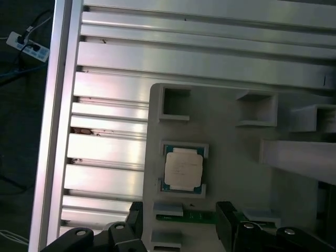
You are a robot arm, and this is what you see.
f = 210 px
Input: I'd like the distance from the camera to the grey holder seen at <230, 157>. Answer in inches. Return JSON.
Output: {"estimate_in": 10.1}
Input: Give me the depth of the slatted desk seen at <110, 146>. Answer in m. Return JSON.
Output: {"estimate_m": 0.264}
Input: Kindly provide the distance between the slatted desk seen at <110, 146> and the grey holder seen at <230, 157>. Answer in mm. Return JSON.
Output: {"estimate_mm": 151}
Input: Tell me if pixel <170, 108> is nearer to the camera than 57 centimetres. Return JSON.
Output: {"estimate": true}
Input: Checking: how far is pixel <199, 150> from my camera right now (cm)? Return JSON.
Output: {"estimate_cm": 24.6}
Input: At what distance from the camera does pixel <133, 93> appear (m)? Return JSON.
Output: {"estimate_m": 0.265}
